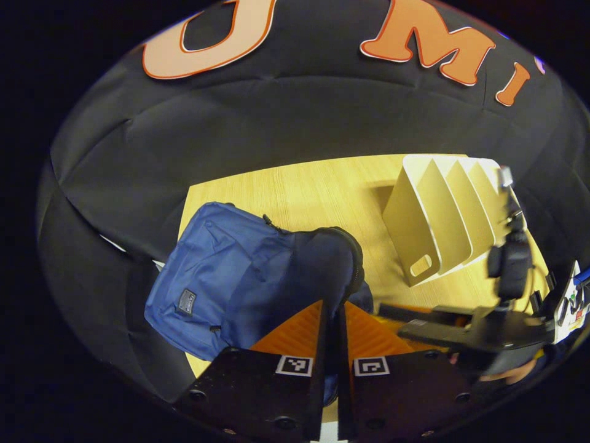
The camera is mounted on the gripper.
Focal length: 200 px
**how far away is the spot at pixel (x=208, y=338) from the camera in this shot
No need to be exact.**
About 0.26 m

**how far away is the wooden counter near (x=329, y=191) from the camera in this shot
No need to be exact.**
About 0.53 m

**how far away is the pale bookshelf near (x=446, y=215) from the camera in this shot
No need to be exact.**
About 0.31 m

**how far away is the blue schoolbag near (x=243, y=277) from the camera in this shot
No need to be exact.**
About 0.32 m

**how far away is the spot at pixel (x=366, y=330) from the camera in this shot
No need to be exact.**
About 0.09 m

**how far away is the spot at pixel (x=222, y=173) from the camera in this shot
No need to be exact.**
About 0.56 m

